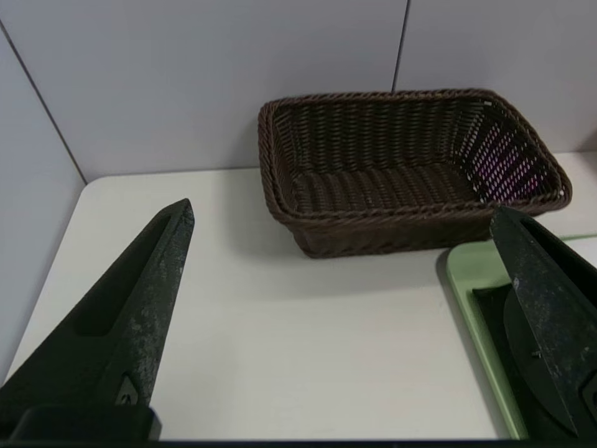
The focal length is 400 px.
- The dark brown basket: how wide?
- 19.0 cm
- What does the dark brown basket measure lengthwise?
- 29.7 cm
